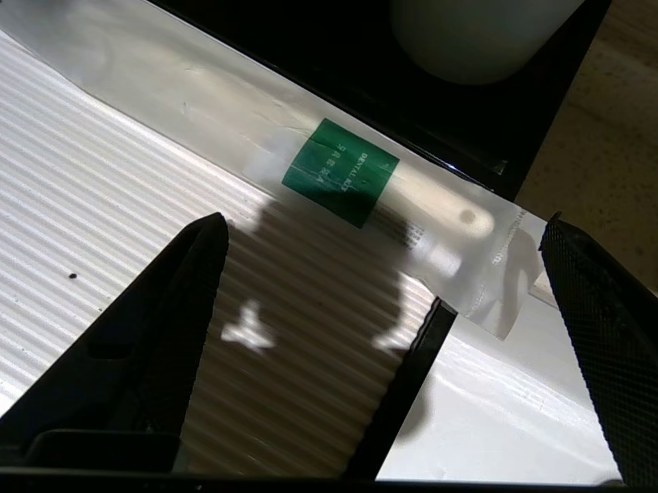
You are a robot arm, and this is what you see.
(1) How far are the surface at <248, 307> and the surface at <561, 457> from each other (mm)?
Solution: 314 millimeters
(2) The surface at <561, 457> or the surface at <283, 113>, which one's closer?
Solution: the surface at <283, 113>
(3) What's the depth of the surface at <432, 328> in this frame (mm)?
Solution: 151 millimeters
(4) Say whether the surface at <294, 157> is located less than 260 millimeters from the camera that shot this. Reply YES or NO.
Solution: YES
(5) What's the range from the camera to the surface at <248, 307> (mm)?
Solution: 147 millimeters
(6) I want to know how far the surface at <295, 428> is from the camera. [mm]
Solution: 139 millimeters
